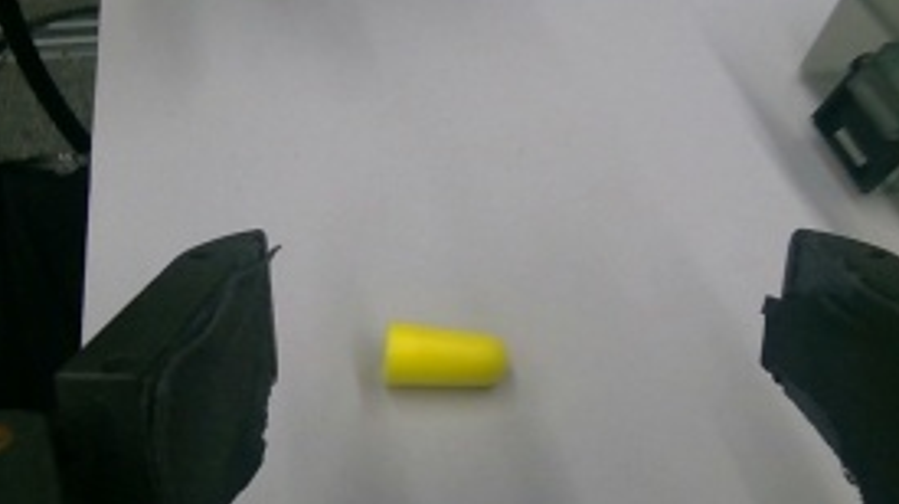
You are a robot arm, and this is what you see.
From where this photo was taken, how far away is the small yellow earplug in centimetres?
13.8 cm.
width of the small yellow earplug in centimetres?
Probably around 1.2 cm.
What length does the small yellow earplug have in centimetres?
Looks like 2.5 cm.
